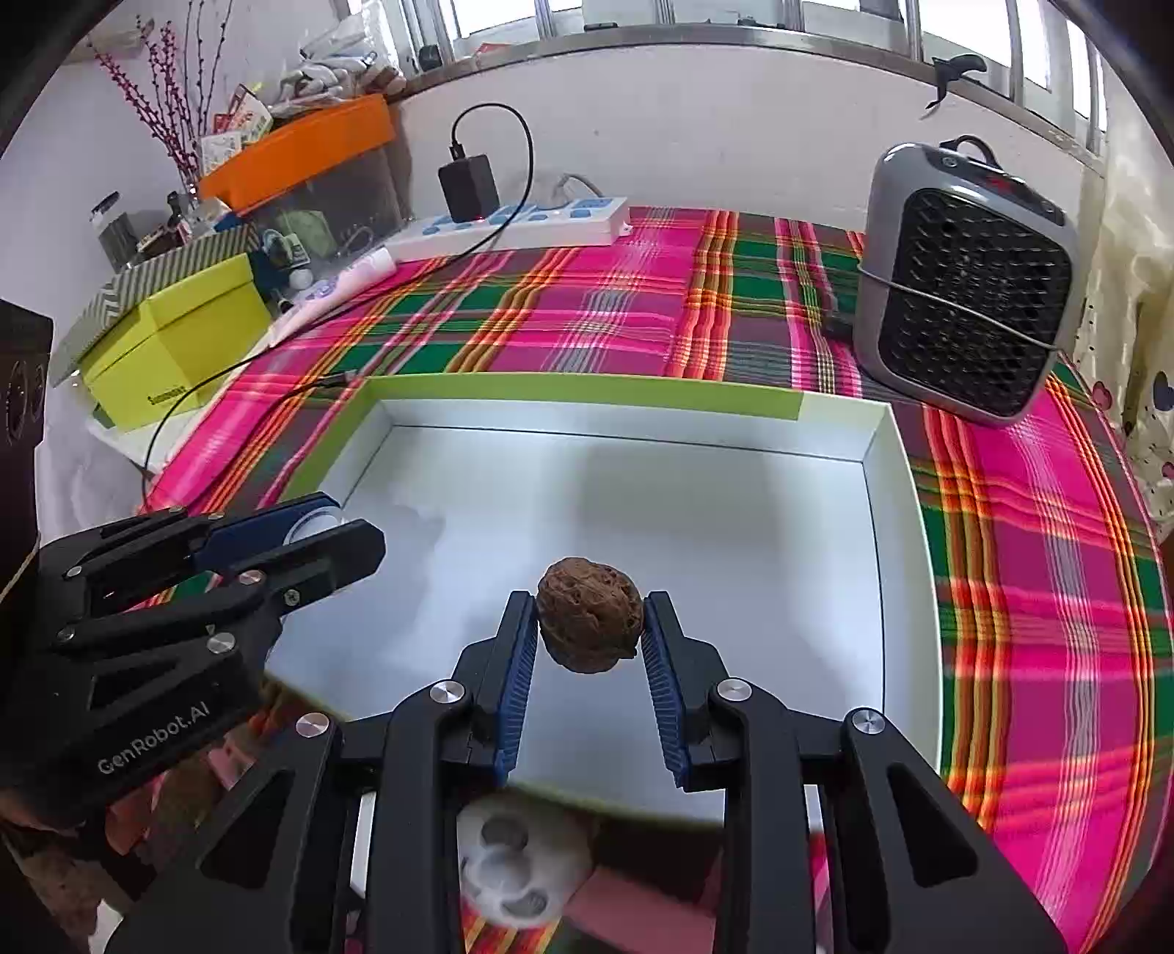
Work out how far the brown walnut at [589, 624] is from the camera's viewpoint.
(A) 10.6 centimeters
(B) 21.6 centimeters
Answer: A
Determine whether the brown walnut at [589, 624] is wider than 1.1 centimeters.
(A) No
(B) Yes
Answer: B
